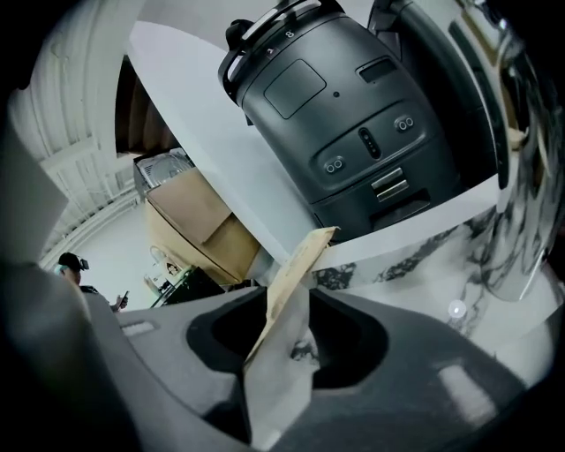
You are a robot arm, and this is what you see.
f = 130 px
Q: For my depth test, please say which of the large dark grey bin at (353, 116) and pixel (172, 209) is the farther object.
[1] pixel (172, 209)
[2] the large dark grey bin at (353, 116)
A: 1
